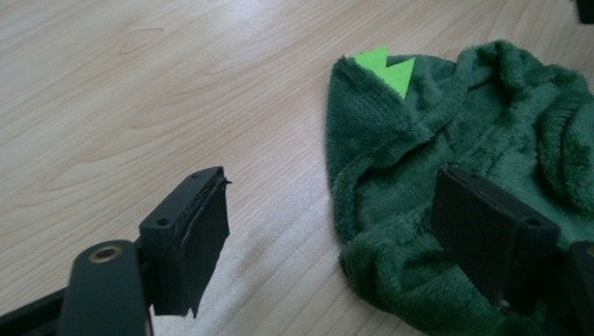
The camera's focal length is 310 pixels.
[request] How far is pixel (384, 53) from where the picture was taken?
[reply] About 16.7 centimetres
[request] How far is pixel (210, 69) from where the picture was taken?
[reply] About 18.5 centimetres
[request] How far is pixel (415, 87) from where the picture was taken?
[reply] About 16.2 centimetres
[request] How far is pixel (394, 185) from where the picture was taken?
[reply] About 14.9 centimetres
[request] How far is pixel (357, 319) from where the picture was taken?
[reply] About 13.3 centimetres
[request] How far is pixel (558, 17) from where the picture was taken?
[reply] About 20.8 centimetres
